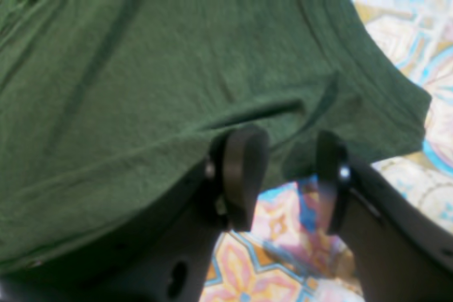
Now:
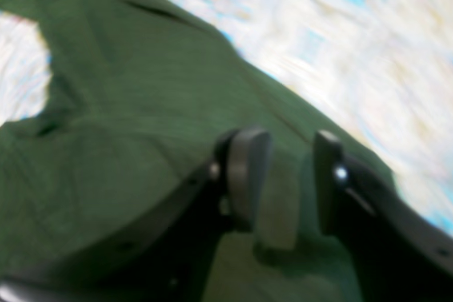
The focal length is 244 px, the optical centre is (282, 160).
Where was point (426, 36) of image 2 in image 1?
out of view
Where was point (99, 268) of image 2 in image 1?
on the gripper
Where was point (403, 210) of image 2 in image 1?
on the gripper
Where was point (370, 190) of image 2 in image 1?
on the gripper
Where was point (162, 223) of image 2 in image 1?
on the gripper
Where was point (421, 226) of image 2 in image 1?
on the gripper
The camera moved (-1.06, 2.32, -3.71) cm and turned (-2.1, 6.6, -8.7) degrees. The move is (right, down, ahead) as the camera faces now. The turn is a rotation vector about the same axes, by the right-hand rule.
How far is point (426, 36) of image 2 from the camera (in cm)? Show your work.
Match in image 1: out of view, so can't triangulate
Estimated depth ≈ 19.3 cm
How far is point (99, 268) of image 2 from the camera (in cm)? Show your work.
Match in image 1: it moves with the camera, so can't triangulate
Estimated depth ≈ 4.8 cm
